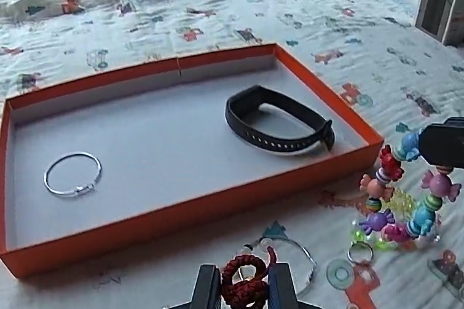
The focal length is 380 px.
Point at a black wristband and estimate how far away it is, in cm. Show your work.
Pixel: (240, 105)
Edges: (226, 105), (334, 141)
Span in the image = √((334 - 226)² + (141 - 105)²) = 114 px
True span ≈ 10.0 cm
Depth = focal length · true span / span in the image = 380 · 10.0 / 114 = 33.3 cm
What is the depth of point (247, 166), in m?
0.31
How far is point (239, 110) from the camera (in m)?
0.34
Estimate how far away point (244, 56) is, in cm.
40.6
